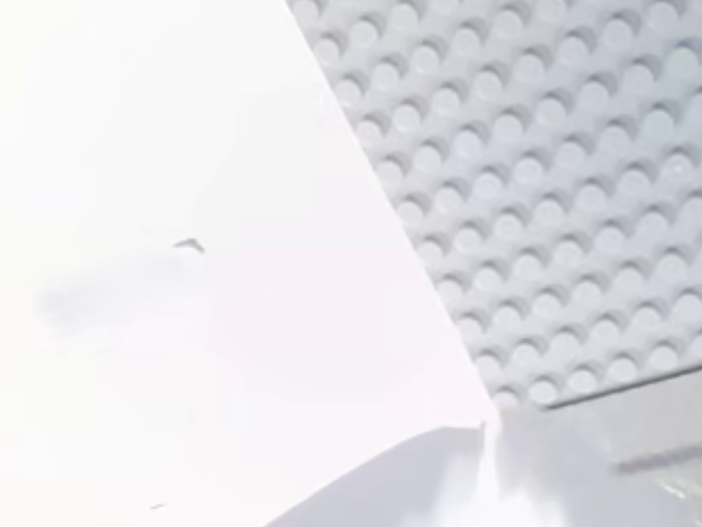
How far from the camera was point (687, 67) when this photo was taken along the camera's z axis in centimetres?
18.9

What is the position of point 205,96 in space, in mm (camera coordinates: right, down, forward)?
(-27, -31, 231)

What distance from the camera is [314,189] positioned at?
0.230m

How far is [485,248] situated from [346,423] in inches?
2.08

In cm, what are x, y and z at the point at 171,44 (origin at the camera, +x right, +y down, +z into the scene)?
(-3.4, -4.1, 22.9)

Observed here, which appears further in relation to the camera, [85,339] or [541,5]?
[85,339]

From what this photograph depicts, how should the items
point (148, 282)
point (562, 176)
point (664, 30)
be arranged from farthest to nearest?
point (148, 282) > point (562, 176) > point (664, 30)

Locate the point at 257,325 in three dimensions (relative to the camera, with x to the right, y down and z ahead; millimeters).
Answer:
(-19, 12, 249)

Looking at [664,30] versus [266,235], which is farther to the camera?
[266,235]

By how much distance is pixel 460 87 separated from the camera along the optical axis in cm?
20.8

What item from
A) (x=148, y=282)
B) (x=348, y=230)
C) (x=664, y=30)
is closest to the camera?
(x=664, y=30)

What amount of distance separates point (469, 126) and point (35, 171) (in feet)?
0.320

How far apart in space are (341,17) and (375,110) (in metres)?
0.017

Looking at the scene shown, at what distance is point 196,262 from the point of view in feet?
0.816

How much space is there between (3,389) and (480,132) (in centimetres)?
14.2

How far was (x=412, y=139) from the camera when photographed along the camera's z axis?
0.712 ft

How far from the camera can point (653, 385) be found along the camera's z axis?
0.217m

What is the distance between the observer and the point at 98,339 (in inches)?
10.57

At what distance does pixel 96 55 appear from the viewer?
0.237 m

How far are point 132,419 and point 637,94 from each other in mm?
139

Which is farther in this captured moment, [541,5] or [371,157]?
[371,157]

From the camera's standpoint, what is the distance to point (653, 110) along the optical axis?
19.4cm

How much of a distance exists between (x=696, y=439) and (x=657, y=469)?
10 millimetres
